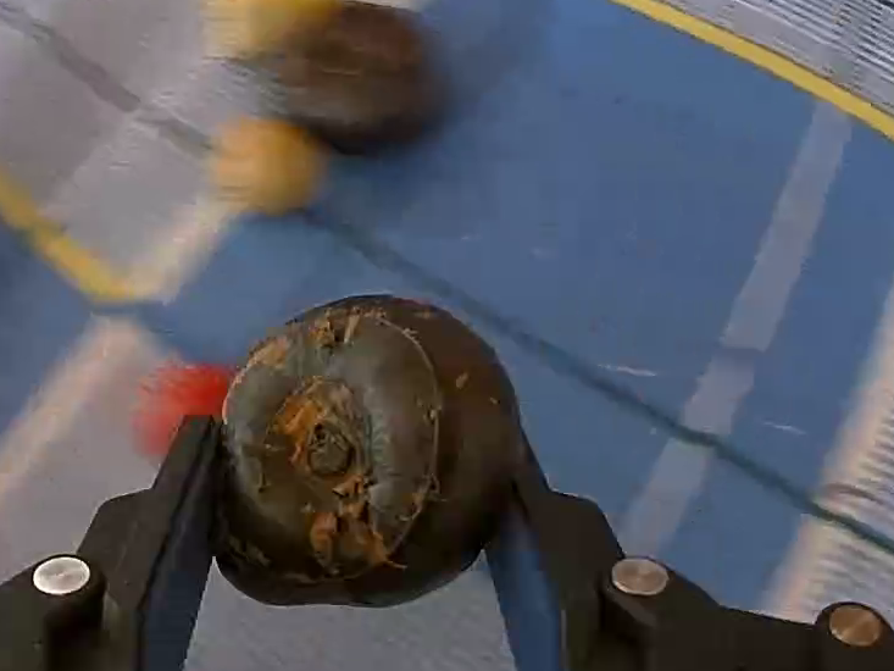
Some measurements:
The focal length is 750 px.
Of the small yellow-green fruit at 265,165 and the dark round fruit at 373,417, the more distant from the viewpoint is the small yellow-green fruit.
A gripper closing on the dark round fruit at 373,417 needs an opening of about 4.0cm.
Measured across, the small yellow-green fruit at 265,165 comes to 2.9cm.
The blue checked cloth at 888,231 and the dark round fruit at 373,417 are 15.8cm apart.
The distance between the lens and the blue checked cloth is 16.2cm.
